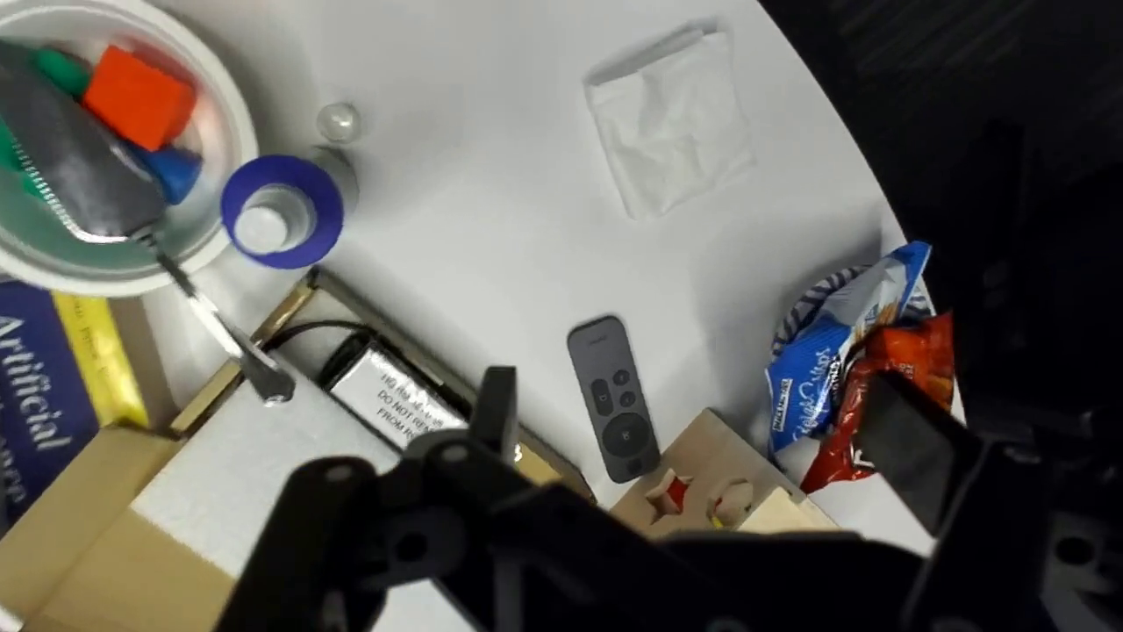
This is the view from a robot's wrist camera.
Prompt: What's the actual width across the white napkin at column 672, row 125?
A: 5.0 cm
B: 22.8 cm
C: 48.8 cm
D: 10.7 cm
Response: D

